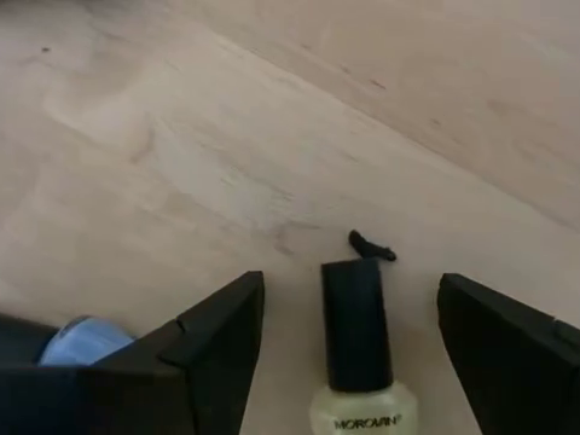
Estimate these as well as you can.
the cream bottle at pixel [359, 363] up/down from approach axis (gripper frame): 8 millimeters down
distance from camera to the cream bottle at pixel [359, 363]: 91 millimeters
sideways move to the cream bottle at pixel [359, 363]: 1 millimeter right
